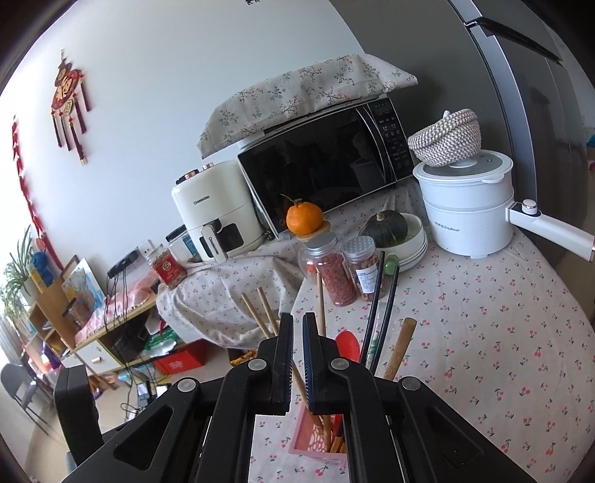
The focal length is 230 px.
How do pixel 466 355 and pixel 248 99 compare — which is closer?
pixel 466 355

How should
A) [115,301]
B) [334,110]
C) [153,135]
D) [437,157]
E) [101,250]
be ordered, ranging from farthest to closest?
[101,250]
[115,301]
[153,135]
[334,110]
[437,157]

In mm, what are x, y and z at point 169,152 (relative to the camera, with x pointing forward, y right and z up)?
(757, -536, 447)

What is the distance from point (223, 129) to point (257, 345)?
2.159 feet

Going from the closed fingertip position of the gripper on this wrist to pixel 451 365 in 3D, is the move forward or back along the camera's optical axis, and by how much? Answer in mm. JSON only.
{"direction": "forward", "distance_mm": 117}

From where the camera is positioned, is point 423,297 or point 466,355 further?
point 423,297

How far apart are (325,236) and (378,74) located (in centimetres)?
46.8

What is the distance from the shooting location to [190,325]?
0.683 metres

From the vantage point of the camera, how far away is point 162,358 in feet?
2.822

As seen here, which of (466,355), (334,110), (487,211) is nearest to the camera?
(466,355)

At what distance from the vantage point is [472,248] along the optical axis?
0.362m

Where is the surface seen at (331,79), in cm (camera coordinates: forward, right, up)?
(43.1, 8.0, 45.1)

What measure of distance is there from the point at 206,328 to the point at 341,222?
21.50 inches

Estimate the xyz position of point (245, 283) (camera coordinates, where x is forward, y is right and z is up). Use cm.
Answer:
(65.3, -15.5, -6.4)

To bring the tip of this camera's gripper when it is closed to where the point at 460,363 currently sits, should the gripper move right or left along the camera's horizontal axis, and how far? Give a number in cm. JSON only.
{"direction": "right", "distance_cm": 22.5}

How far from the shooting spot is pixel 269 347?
0.308ft

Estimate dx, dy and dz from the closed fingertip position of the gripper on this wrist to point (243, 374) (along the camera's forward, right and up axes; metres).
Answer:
(-0.057, -0.021, -0.003)

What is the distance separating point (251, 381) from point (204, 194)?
2.044 ft

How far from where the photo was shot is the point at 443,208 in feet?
1.205

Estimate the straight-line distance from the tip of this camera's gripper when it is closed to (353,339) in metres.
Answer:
0.081

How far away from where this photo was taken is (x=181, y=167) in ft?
2.600

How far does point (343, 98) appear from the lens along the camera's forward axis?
0.452 metres

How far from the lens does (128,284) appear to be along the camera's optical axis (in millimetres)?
829

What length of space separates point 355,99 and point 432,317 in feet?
1.740

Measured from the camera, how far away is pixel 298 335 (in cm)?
44.2

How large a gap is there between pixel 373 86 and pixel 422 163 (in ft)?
0.782

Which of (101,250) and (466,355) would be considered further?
(101,250)
